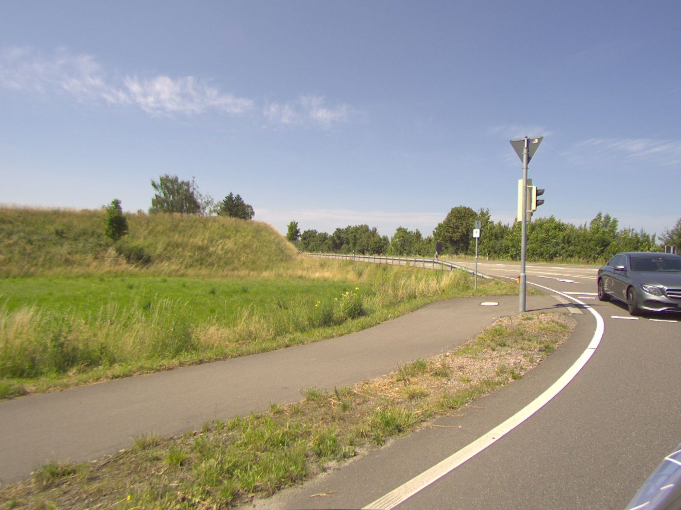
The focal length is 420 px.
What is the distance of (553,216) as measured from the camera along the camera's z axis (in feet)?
180

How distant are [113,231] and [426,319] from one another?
38513mm

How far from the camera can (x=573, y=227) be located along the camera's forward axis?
169ft

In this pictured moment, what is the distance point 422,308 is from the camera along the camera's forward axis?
12.3m

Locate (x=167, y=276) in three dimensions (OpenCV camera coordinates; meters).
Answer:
(-17.03, 2.03, 41.45)

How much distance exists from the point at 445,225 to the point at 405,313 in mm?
66643

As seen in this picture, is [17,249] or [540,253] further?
[540,253]

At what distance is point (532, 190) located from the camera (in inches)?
444

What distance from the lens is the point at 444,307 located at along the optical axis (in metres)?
12.5

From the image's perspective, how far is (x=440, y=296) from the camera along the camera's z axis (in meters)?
14.9

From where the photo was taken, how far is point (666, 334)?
7.65 metres

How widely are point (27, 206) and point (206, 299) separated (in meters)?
31.8

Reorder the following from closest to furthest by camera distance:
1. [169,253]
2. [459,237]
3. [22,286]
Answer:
[22,286], [169,253], [459,237]

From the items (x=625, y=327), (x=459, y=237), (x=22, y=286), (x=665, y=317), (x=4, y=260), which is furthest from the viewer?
(x=459, y=237)

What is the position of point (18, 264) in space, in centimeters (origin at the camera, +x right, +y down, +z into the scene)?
(-2688, 74, 3513)

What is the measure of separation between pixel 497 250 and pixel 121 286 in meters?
52.9

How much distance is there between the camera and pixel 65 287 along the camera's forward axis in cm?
2858

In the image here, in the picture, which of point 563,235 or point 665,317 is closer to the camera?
point 665,317

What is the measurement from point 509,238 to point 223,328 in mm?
54387

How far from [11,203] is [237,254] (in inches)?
876

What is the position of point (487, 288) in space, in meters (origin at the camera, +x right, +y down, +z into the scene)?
(5.73, 1.25, 16.57)

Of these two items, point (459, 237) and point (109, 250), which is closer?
point (109, 250)

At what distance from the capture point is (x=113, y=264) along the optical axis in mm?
39881
